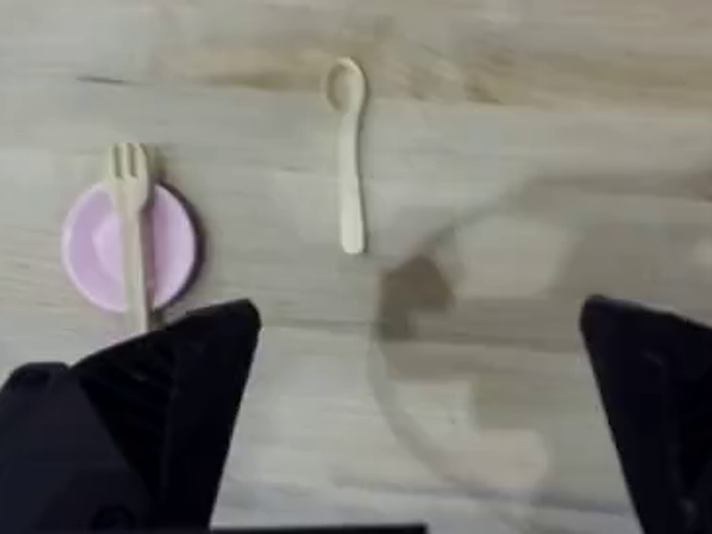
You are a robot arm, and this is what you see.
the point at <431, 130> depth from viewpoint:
406 millimeters.
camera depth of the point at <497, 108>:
399 millimeters.
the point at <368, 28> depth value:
410 millimeters.
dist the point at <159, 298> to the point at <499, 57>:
238 millimeters.
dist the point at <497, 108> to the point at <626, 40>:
80 millimeters.
